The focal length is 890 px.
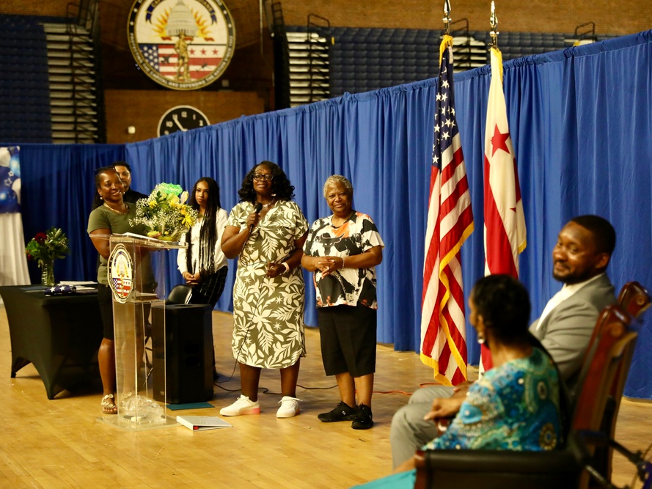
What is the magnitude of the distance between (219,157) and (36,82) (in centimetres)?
453

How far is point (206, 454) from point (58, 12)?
1203 centimetres

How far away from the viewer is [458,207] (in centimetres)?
496

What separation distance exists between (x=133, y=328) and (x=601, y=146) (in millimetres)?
3129

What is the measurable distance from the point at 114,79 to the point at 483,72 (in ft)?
31.4

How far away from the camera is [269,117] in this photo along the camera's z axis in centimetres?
1043

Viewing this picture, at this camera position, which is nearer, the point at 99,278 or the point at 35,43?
the point at 99,278

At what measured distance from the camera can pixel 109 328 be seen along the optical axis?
18.3 ft

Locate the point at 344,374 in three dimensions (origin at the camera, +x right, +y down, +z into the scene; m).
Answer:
(0.11, 0.76, 5.16)

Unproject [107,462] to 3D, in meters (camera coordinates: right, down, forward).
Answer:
(-1.09, 1.09, 4.44)

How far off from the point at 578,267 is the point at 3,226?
1205 cm

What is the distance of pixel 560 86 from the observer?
237 inches

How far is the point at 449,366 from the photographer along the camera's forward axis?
495 centimetres

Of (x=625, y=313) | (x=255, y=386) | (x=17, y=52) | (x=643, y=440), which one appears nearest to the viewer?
(x=625, y=313)

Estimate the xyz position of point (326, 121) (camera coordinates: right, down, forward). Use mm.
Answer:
(8, -1270, 9158)

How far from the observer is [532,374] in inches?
96.1

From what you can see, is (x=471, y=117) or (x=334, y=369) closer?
(x=334, y=369)

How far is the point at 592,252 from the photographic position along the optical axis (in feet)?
9.78

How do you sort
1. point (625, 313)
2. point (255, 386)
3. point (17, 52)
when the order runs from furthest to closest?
1. point (17, 52)
2. point (255, 386)
3. point (625, 313)

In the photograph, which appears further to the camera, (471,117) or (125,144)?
(125,144)

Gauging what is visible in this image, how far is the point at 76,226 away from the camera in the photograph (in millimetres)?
14637

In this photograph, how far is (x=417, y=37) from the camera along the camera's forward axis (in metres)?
15.5

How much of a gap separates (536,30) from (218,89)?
19.6 ft
